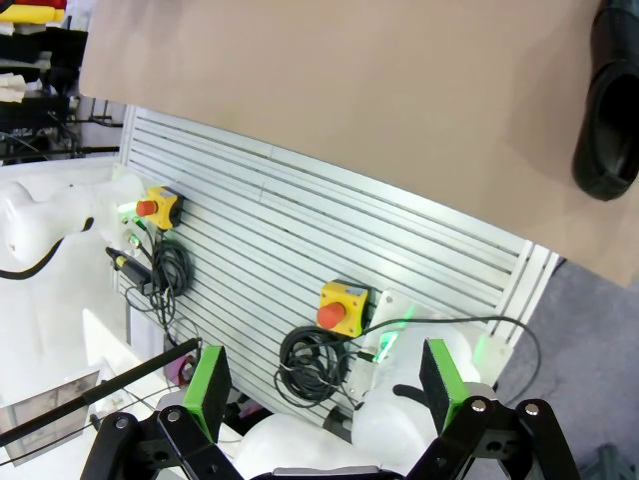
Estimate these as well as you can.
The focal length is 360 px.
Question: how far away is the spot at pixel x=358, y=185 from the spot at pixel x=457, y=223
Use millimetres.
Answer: 175 mm

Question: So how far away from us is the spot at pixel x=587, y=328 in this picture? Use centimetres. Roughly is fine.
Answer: 106 cm

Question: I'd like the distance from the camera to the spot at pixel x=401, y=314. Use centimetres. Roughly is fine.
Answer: 60 cm

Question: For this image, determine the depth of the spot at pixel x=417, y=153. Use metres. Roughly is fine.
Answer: 0.41 m

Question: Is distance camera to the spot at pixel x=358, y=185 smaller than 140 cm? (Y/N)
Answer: Y

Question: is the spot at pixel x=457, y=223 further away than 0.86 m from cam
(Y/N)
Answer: N

